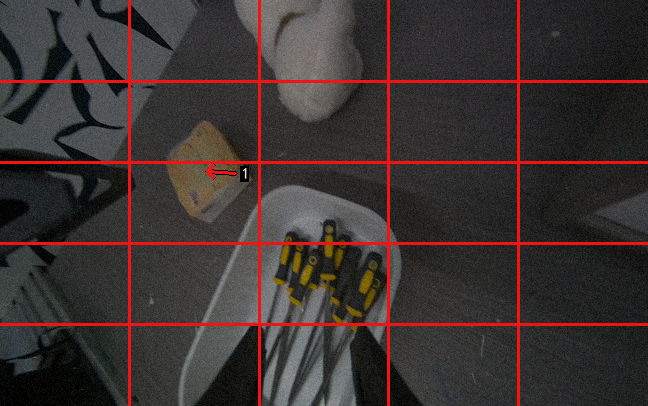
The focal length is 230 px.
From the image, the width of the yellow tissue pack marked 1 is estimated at 10.7 cm.
